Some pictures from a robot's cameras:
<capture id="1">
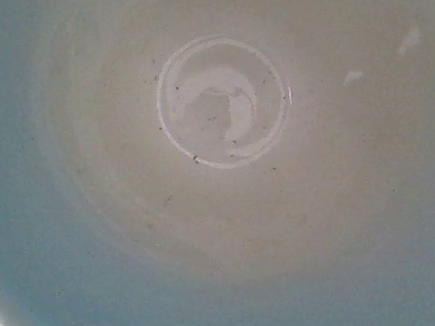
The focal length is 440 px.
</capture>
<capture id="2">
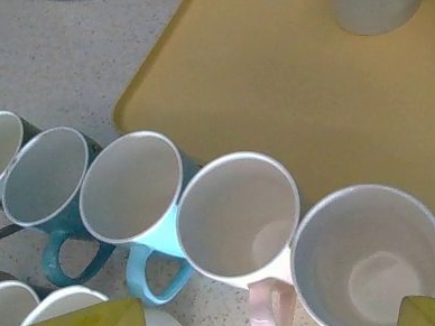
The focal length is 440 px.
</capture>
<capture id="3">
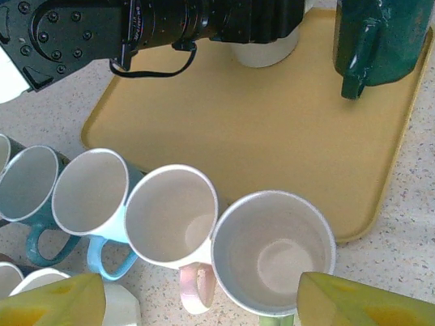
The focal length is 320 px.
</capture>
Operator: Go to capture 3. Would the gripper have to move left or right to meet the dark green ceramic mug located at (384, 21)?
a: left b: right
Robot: b
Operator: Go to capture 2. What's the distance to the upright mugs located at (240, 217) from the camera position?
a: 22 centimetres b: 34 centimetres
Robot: b
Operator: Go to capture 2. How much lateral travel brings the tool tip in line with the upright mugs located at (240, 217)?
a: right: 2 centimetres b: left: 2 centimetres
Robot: b
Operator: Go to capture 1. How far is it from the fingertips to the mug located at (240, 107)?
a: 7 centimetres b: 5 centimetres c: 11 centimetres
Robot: a
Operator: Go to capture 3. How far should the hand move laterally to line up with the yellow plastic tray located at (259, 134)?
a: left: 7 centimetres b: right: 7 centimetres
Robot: b
